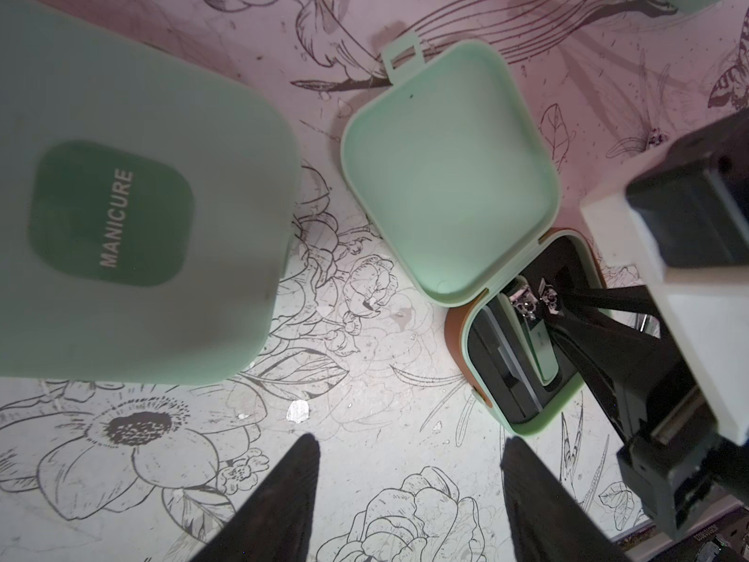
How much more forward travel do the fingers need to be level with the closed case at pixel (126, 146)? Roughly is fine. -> Looks like 0.05 m.
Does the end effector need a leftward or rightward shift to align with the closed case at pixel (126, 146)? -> Left.
